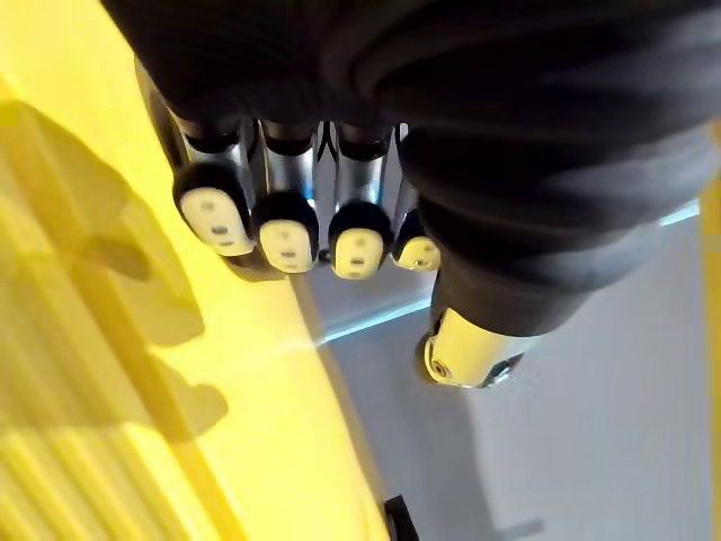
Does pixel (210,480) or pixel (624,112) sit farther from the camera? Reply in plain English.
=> When pixel (210,480) and pixel (624,112) are compared by camera distance, the farther is pixel (210,480).
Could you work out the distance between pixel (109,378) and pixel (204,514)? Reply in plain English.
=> The direct distance between pixel (109,378) and pixel (204,514) works out to 51 mm.
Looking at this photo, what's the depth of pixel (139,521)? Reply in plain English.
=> Along the camera's viewing axis, pixel (139,521) is 80 mm out.
